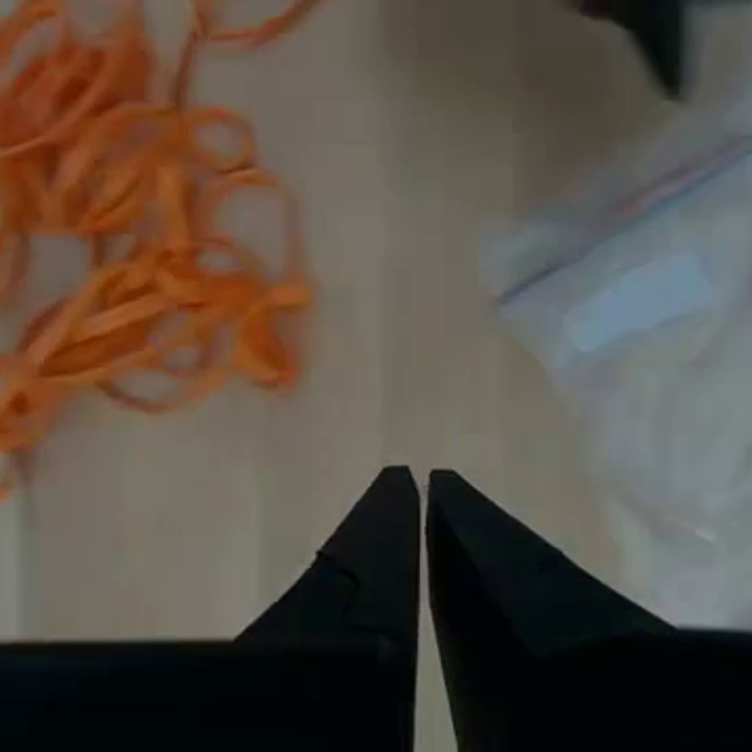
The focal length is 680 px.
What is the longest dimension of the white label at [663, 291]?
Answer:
51 millimeters
